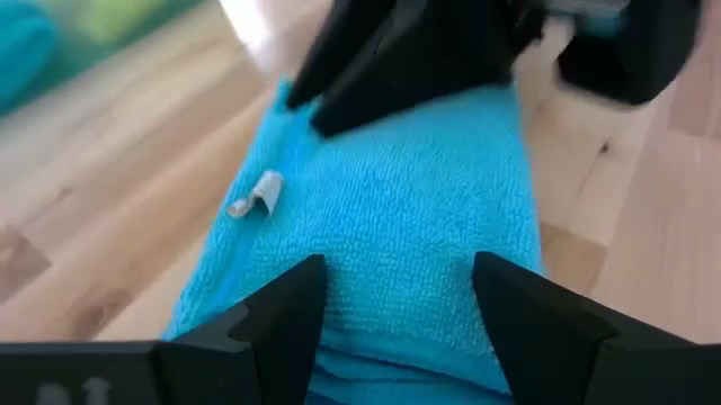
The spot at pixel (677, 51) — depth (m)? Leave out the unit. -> 0.107
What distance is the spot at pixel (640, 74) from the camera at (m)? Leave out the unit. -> 0.107
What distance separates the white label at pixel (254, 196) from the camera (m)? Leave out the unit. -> 0.127
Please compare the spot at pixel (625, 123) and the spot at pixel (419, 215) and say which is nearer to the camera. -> spot at pixel (419, 215)
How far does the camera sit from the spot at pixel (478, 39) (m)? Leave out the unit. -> 0.133
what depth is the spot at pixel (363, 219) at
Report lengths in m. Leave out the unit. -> 0.116
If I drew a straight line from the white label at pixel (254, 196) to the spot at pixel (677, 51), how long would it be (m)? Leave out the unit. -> 0.139
